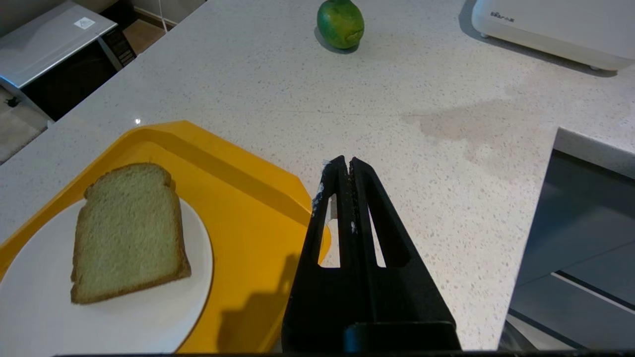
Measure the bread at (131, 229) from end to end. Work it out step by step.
Real size: about 11.0 cm
Edge pixels: (74, 239), (181, 222)
Apparent size = sqrt((181 - 74)^2 + (239 - 222)^2) = 108 px
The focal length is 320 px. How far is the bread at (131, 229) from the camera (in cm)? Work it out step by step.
Depth = focal length * real size / apparent size = 320 * 11.0 / 108 = 32.6 cm
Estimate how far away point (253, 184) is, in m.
0.366
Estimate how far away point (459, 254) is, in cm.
34.3
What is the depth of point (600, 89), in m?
0.461
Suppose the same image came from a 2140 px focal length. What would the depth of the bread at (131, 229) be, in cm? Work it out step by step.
Depth = focal length * real size / apparent size = 2140 * 11.0 / 108 = 218.0 cm
